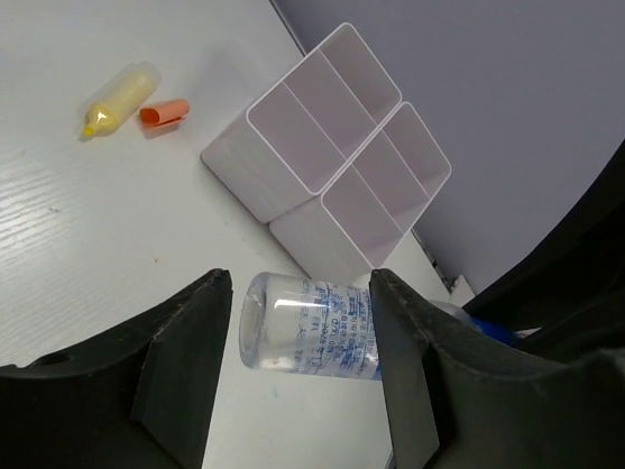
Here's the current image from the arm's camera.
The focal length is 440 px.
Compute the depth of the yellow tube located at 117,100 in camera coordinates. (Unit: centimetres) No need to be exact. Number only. 34
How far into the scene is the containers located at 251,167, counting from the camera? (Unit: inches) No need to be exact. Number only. 15
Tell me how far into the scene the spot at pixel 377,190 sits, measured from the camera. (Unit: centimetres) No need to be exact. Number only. 47
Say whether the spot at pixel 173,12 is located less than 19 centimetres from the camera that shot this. No.
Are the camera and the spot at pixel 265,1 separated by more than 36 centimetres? Yes.
